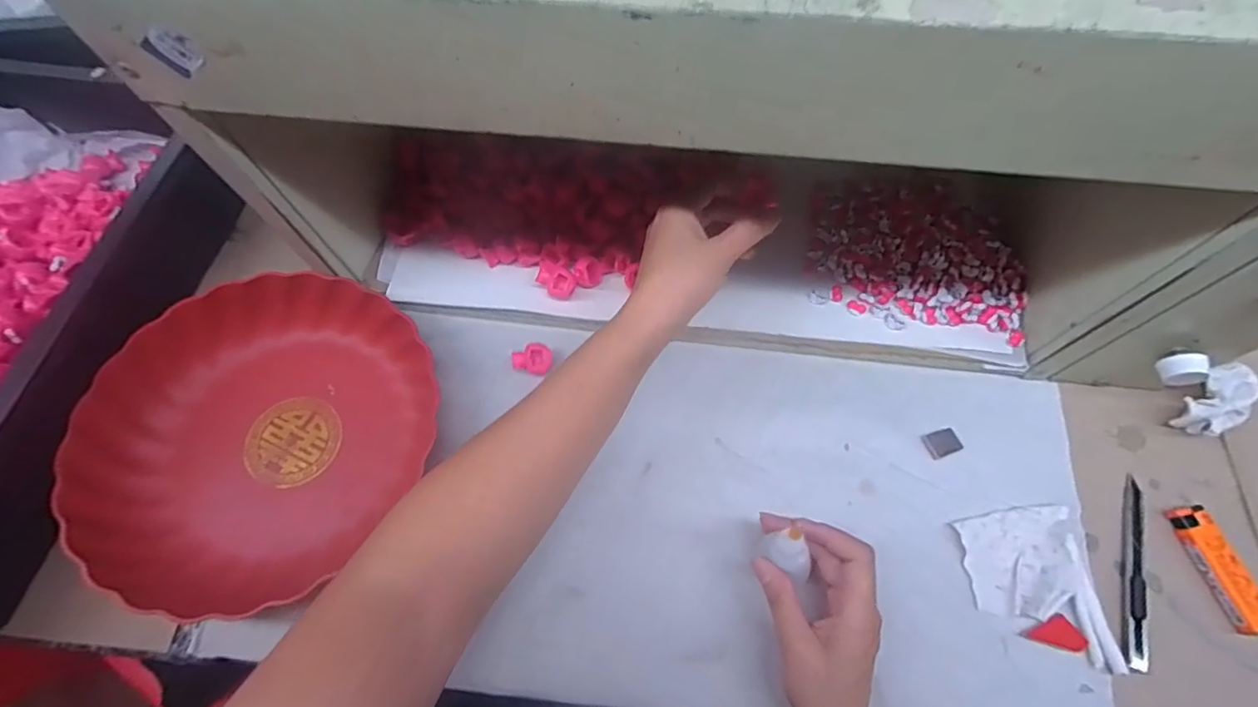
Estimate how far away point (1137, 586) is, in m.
0.37
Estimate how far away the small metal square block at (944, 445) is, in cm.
41.3
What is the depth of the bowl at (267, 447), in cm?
41.0
